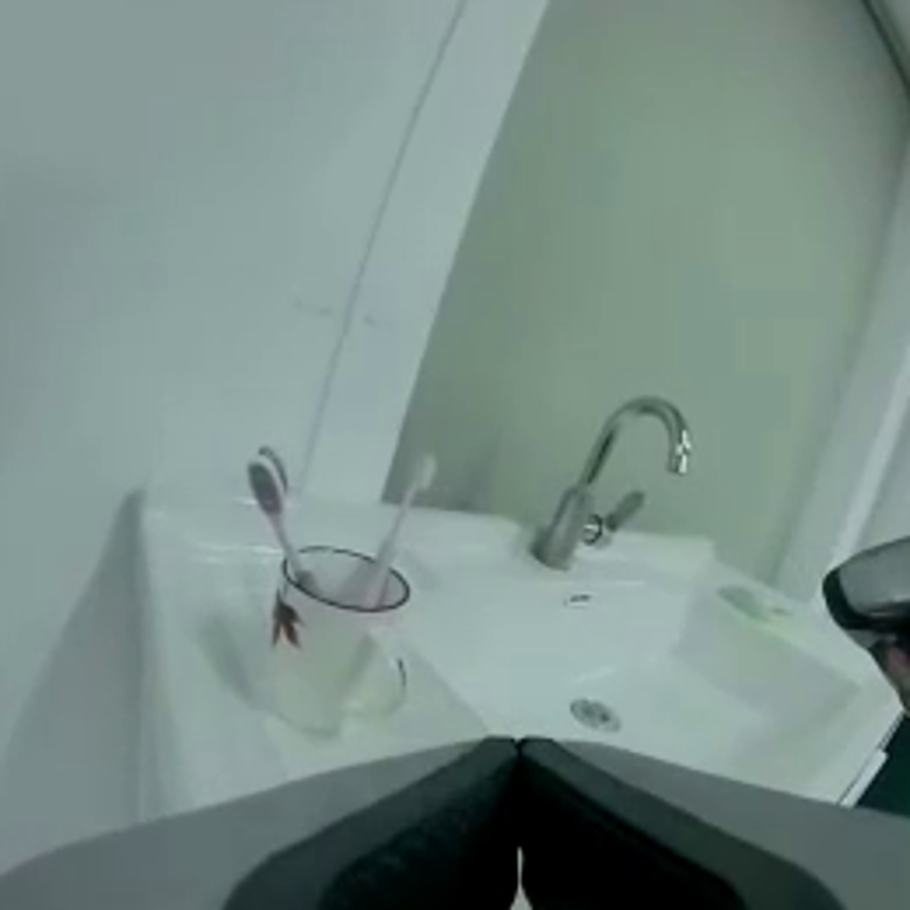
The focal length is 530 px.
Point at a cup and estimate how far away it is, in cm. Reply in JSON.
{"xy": [327, 670], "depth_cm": 27.6}
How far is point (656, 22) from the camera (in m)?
0.745
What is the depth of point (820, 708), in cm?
68.5
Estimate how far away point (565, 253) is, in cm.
80.8
